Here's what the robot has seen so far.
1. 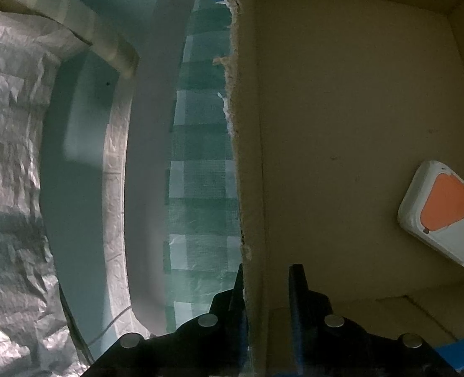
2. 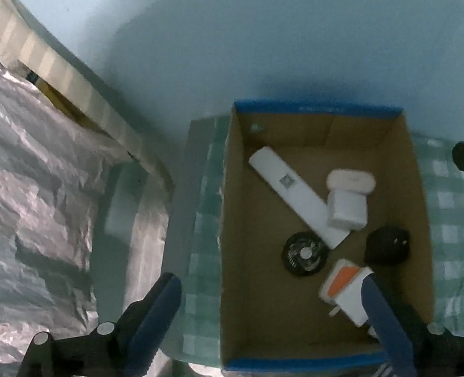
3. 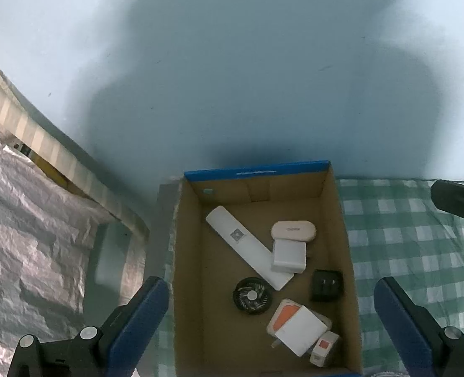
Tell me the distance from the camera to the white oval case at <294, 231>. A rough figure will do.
412 millimetres
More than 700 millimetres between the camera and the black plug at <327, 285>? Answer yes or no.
no
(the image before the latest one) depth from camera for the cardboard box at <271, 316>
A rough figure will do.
318 millimetres
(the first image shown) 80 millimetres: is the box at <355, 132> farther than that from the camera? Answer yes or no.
yes
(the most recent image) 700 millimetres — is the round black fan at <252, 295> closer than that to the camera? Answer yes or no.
yes
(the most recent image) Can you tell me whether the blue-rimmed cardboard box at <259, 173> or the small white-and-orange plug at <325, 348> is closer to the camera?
the small white-and-orange plug
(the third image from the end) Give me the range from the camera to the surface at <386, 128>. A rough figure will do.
178 millimetres
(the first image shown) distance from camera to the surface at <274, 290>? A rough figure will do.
192 millimetres
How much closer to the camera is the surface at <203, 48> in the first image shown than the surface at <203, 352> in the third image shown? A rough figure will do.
143 millimetres
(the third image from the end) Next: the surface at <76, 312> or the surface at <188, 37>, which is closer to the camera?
the surface at <188, 37>
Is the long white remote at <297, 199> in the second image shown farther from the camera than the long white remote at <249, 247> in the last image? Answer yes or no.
no
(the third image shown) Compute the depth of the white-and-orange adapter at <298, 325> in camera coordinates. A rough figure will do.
309 millimetres
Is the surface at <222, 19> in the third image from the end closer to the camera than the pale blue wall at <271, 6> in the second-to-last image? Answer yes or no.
yes
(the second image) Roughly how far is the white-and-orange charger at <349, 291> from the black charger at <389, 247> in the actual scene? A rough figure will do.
74 millimetres
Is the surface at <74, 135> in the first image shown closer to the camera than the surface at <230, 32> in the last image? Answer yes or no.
no
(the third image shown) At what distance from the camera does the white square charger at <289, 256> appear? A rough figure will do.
387 millimetres
